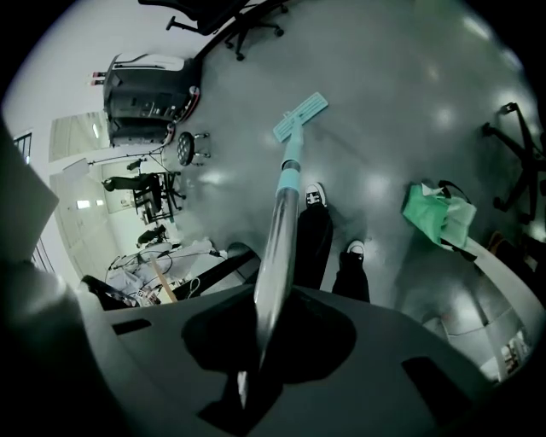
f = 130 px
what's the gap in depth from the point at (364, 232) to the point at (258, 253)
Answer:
approximately 518 millimetres
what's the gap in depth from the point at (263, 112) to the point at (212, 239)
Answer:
approximately 807 millimetres
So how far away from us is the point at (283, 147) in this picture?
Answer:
approximately 741 millimetres
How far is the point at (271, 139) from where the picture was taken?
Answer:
approximately 767 millimetres
